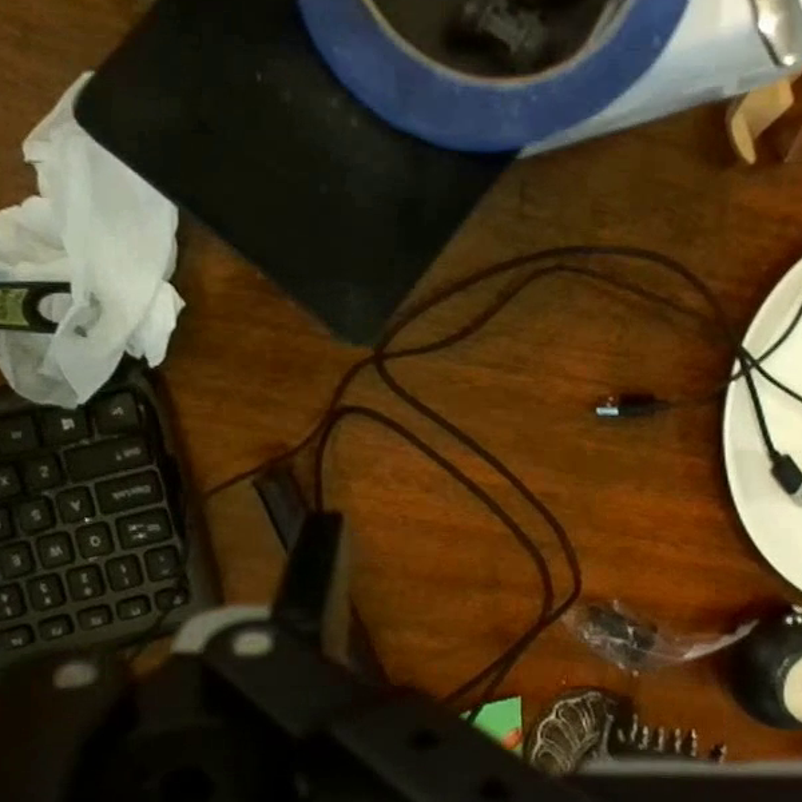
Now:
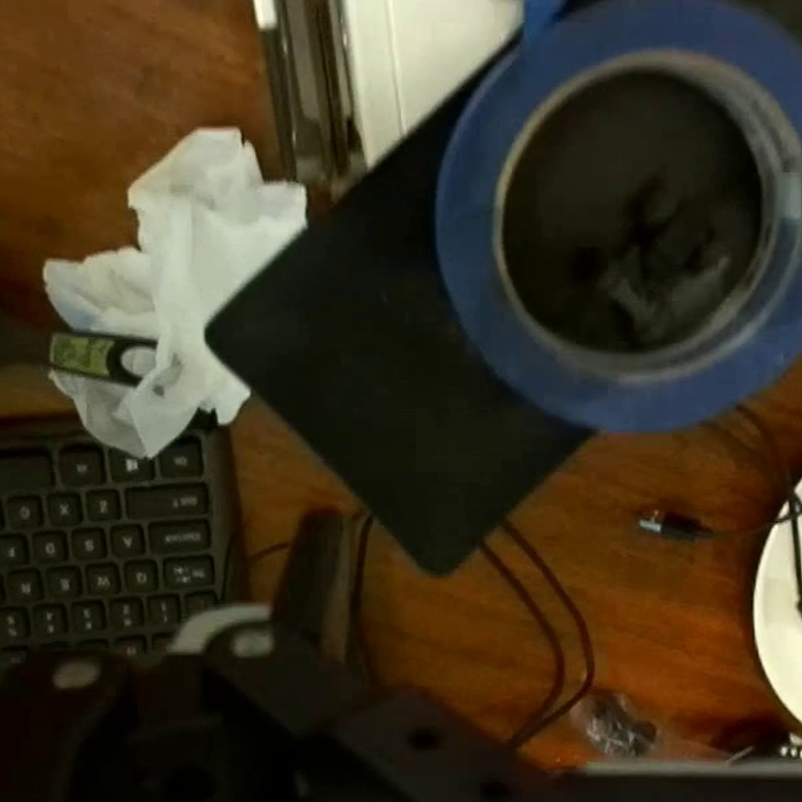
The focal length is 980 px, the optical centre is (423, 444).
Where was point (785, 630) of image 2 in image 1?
[766, 501]
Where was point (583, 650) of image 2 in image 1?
[566, 558]
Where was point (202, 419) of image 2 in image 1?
[131, 364]
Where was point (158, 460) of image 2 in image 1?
[93, 412]
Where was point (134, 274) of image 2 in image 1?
[38, 221]
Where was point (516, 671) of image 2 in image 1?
[502, 591]
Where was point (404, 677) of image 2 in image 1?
[387, 615]
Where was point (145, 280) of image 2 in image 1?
[50, 225]
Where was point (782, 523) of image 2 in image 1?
[737, 380]
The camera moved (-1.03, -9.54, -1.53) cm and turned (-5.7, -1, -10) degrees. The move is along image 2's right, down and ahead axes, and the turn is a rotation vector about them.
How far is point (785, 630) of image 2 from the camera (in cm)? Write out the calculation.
Match in image 1: (766, 501)
Lens distortion: small
Without the rotation = (766, 501) rotated by (5.7, 1, 10) degrees = (777, 464)
Shift in y = 464 − 630 = -166 px
Pixels from centre = 464 − 444 = 20 px
Depth = (focal length × move down − pixels from centre × move ahead) / shift = (980 × (-9.54) − 20 × (-1.53)) / (-166) = (-9349.2 − (-30.6)) / (-166) = -9318.6 / (-166) = 56.1 cm
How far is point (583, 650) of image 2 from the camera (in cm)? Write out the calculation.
Match in image 1: (566, 558)
Lens distortion: small
Without the rotation = (566, 558) rotated by (5.7, 1, 10) degrees = (569, 485)
Shift in y = 485 − 650 = -165 px
Pixels from centre = 485 − 444 = 41 px
Depth = (focal length × move down − pixels from centre × move ahead) / shift = (980 × (-9.54) − 41 × (-1.53)) / (-165) = (-9349.2 − (-62.73)) / (-165) = -9286.47 / (-165) = 56.3 cm
